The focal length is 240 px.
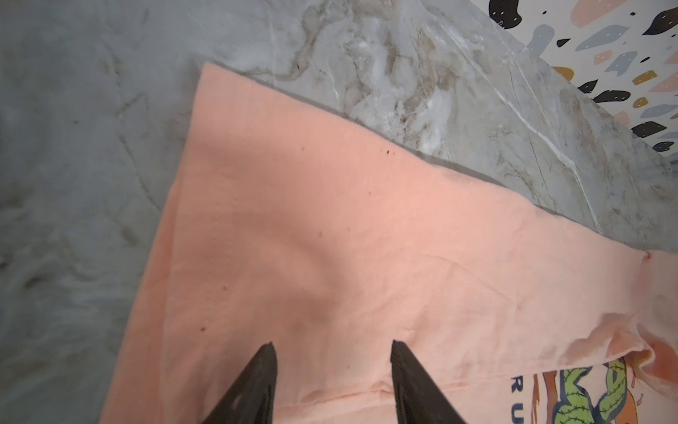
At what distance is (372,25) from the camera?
16.2 cm

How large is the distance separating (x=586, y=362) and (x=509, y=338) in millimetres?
107

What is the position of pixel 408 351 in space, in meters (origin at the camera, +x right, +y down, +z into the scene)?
(0.027, 0.043, 0.085)

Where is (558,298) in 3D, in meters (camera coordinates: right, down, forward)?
(0.197, 0.062, 0.209)

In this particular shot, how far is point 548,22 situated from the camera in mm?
263

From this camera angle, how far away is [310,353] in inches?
4.33

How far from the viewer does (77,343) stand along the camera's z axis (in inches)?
3.17

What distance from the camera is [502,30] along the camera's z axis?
0.791ft

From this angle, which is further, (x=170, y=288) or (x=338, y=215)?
(x=338, y=215)

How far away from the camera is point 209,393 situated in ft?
0.298

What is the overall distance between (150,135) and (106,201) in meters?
0.029

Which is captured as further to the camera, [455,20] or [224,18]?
[455,20]

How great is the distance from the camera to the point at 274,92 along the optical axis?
122 mm

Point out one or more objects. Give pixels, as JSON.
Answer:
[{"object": "folded band", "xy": [330, 220]}]

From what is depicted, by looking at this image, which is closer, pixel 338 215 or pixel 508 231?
pixel 338 215

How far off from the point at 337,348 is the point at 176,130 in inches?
4.65

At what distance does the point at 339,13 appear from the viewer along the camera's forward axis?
0.151 metres

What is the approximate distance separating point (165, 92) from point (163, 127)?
1.5 centimetres
